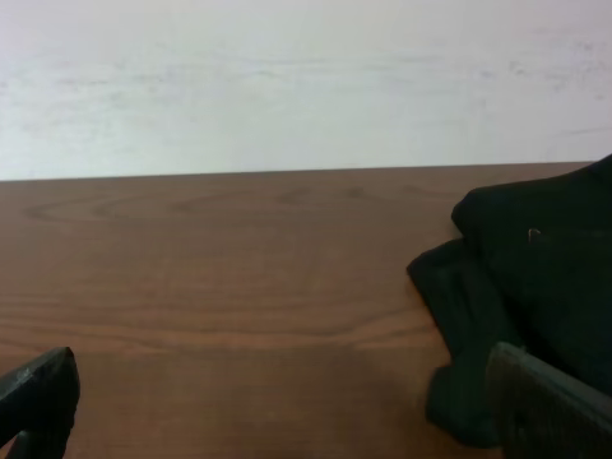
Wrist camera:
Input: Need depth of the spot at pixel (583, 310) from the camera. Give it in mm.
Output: 282
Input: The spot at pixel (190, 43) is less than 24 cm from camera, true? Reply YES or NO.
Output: NO.
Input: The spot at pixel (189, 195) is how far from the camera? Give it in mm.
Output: 543
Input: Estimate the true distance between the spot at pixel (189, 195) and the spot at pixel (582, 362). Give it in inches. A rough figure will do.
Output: 18
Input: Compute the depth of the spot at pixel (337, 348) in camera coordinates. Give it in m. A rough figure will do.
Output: 0.32
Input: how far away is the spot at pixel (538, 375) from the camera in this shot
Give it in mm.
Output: 80
